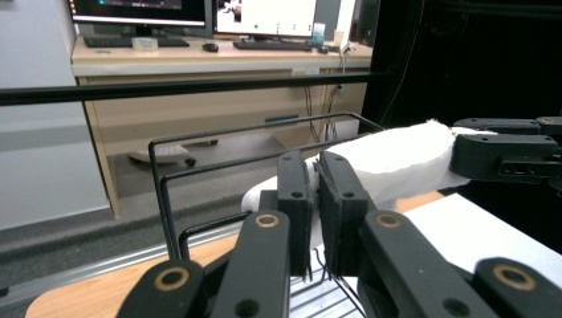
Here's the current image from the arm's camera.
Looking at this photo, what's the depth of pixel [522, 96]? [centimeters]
Approx. 113.3 centimeters
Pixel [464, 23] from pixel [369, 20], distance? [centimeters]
Approx. 110.1 centimeters
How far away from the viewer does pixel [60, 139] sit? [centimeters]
Approx. 110.4 centimeters
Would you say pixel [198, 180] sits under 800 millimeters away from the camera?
No
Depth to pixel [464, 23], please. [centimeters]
Approx. 125.5 centimeters
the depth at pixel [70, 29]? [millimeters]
Approx. 1185 millimeters
